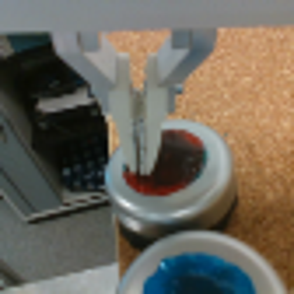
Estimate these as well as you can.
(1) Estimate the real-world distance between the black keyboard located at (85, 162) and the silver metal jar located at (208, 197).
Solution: Somewhere around 65.9 inches.
